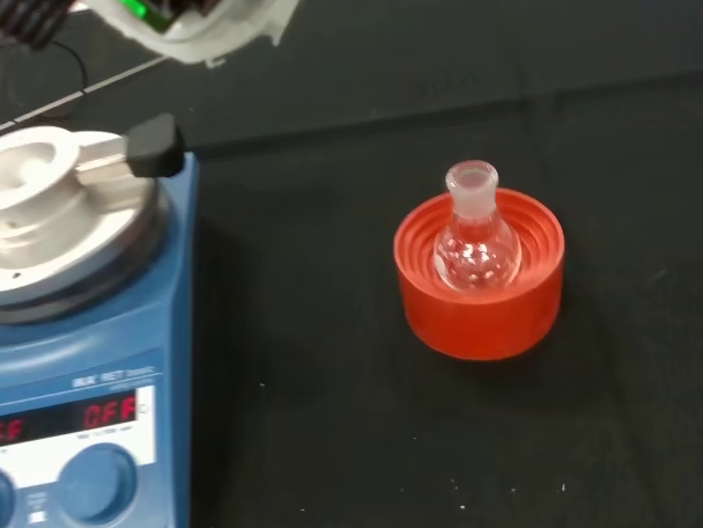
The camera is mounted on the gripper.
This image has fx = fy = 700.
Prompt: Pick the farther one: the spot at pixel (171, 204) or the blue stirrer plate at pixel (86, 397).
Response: the spot at pixel (171, 204)

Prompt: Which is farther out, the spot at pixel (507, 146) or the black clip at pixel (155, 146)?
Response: the spot at pixel (507, 146)

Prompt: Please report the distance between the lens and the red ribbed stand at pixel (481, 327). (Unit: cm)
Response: 37.9 centimeters

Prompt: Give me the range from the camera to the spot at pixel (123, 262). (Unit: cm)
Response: 40.3 centimeters

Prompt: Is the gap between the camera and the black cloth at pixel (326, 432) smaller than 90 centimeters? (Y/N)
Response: Y

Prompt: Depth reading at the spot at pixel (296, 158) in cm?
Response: 56.8 centimeters

